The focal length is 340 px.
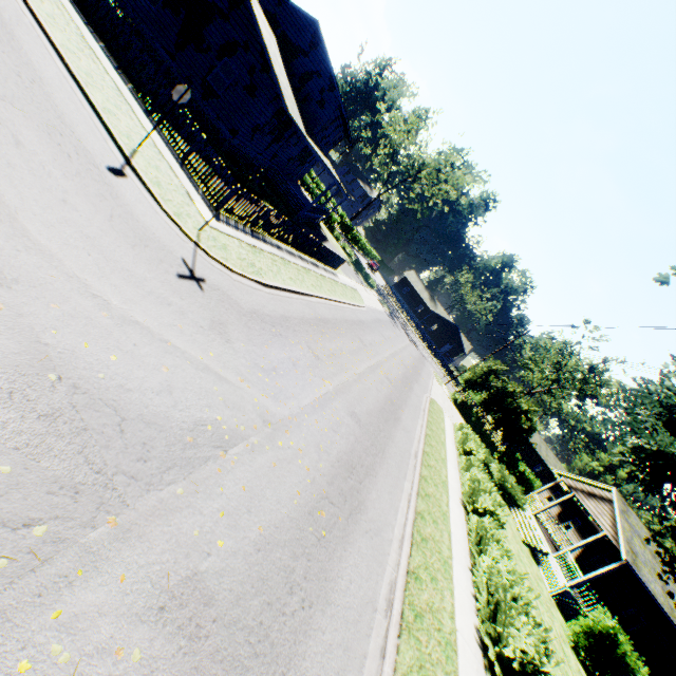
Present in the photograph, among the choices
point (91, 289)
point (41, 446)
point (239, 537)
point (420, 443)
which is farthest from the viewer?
point (420, 443)

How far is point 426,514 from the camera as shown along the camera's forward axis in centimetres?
1105

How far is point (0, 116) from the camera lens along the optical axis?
6.21 meters

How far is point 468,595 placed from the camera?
9.94 metres

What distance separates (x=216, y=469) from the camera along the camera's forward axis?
5.30m

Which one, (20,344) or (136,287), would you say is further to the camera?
(136,287)

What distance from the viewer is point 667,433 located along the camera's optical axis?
1143 cm

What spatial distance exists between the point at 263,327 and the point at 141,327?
4194mm

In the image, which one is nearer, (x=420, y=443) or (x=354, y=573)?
(x=354, y=573)

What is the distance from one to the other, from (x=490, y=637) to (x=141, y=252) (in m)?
13.0

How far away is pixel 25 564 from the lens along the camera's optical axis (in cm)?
297

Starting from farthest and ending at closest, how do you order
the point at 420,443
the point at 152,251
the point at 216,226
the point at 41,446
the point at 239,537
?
the point at 420,443
the point at 216,226
the point at 152,251
the point at 239,537
the point at 41,446

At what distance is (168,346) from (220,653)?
14.6 feet

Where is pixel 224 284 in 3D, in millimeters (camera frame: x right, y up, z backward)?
(-3181, 1494, -9469)

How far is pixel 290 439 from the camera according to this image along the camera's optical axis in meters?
7.50

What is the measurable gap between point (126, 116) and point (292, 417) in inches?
435

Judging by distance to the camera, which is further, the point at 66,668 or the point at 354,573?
the point at 354,573

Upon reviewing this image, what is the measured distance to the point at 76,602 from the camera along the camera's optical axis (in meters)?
3.08

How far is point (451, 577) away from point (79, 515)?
997 cm

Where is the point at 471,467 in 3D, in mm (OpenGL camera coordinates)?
(7567, -7327, -19141)

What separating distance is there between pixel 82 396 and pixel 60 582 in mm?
2039

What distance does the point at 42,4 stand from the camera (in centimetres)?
1091

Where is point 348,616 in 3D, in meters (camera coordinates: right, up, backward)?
(0.17, -4.70, -5.71)
